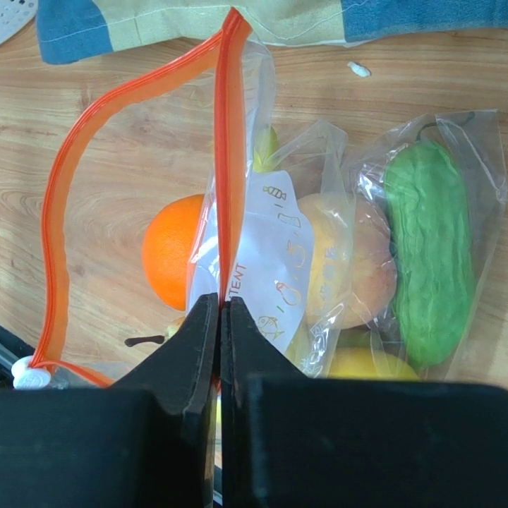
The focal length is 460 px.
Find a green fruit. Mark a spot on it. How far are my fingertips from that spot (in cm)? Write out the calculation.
Where the fingertips would meet: at (216, 305), depth ≈ 14.9 cm
Green fruit: at (423, 178), depth ≈ 22.9 cm
Ahead = object depth − fingertip depth = 22.9 − 14.9 = 8.0 cm
Right of the fingertips ≈ 10.4 cm
Down from the fingertips ≈ -5.4 cm
Total distance = √(ahead² + right² + down²) = √(8.0² + 10.4² + (-5.4)²) = 14.2 cm
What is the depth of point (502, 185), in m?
0.26
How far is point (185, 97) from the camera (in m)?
0.39
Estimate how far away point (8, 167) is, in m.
0.56
